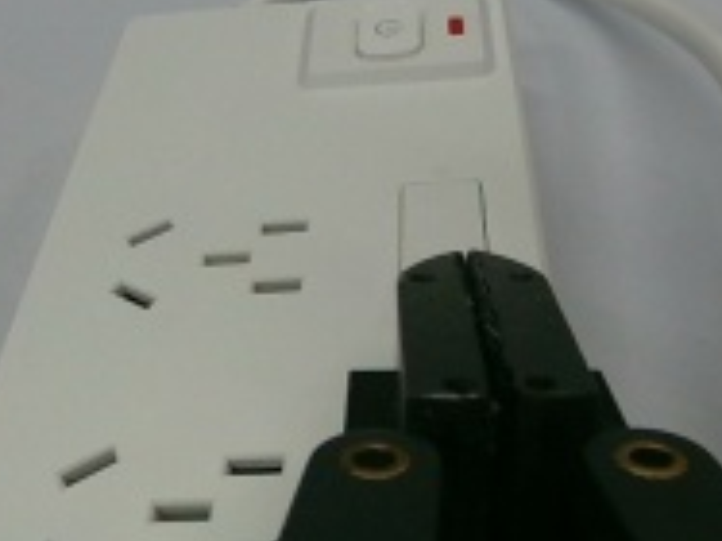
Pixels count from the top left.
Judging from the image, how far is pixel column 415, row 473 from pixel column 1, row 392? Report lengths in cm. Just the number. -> 8
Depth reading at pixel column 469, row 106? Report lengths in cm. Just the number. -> 16
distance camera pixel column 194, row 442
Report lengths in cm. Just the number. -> 12
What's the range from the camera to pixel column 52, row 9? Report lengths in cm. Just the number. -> 24
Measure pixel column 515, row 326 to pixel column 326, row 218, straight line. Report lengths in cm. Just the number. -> 6
